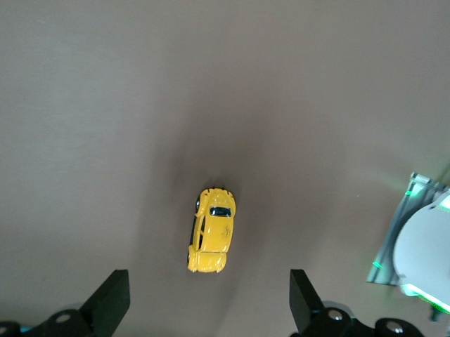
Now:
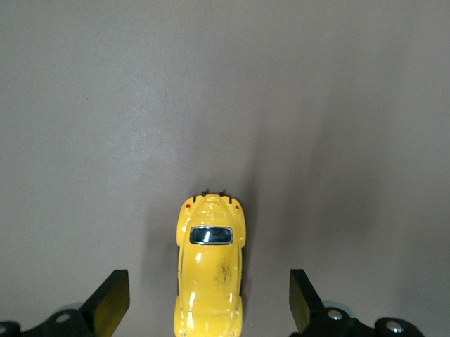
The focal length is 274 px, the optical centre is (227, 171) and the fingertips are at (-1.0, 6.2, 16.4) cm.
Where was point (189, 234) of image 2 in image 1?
[208, 210]
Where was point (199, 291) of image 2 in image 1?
[212, 240]
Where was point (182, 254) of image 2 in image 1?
[203, 220]
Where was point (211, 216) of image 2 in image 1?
[219, 201]
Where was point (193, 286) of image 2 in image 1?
[209, 237]
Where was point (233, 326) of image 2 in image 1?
[222, 260]
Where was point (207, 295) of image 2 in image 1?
[216, 242]
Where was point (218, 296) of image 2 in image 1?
[222, 243]
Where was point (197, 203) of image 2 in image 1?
[210, 193]
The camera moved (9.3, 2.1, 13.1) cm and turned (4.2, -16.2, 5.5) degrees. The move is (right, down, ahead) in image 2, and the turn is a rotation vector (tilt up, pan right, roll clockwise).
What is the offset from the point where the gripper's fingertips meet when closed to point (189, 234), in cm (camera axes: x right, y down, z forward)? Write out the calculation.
Same point in image 1: (208, 210)
Lens distortion: small
Corrected for the turn = (208, 210) rotated by (-4.2, 16.2, -5.5) degrees = (292, 230)
Parallax in x = 292 - 189 = 103 px
Pixels from centre = 292 - 227 = 65 px
Depth = (focal length * move right - pixels from centre * move ahead) / parallax = (274 * 9.3 - 65 * 13.1) / 103 = (2548.2 - 851.5) / 103 = 1696.7 / 103 = 16.5 cm
Right of the camera = (x - centre x) * depth / focal length = (189 - 227) * 16.5 / 274 = -2.3 cm
Down from the camera = (y - centre y) * depth / focal length = (234 - 171) * 16.5 / 274 = 3.8 cm
Offset = (right, down, depth) - fingertips = (-2.3, 3.8, 16.5) - (-1.0, 6.2, 16.4) = (-1.3, -2.4, 0.1) cm
Between the fingers? no
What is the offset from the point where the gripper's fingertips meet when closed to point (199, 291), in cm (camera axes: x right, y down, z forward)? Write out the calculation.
Same point in image 1: (212, 240)
Lens distortion: small
Corrected for the turn = (212, 240) rotated by (-4.2, 16.2, -5.5) degrees = (299, 262)
Parallax in x = 299 - 199 = 100 px
Pixels from centre = 299 - 227 = 72 px
Depth = (focal length * move right - pixels from centre * move ahead) / parallax = (274 * 9.3 - 72 * 13.1) / 100 = (2548.2 - 943.2) / 100 = 1605 / 100 = 16.1 cm
Right of the camera = (x - centre x) * depth / focal length = (199 - 227) * 16.1 / 274 = -1.6 cm
Down from the camera = (y - centre y) * depth / focal length = (291 - 171) * 16.1 / 274 = 7.1 cm
Offset = (right, down, depth) - fingertips = (-1.6, 7.1, 16.1) - (-1.0, 6.2, 16.4) = (-0.6, 0.9, -0.3) cm
Between the fingers? yes
